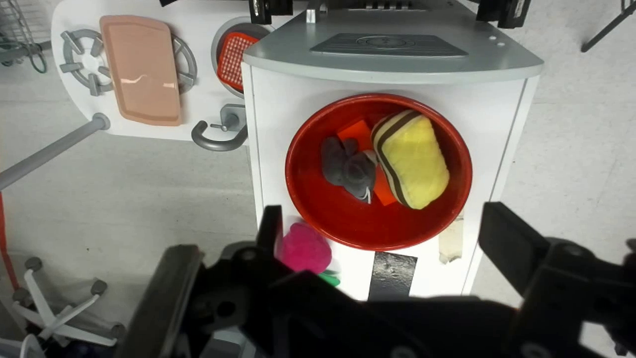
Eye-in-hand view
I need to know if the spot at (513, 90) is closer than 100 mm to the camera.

No.

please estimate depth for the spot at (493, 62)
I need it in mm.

287 mm.

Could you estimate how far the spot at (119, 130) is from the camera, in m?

0.860 m.

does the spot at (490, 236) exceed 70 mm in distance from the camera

Yes.

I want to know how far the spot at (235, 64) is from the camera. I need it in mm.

735 mm.

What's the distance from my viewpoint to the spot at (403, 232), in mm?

356 mm.

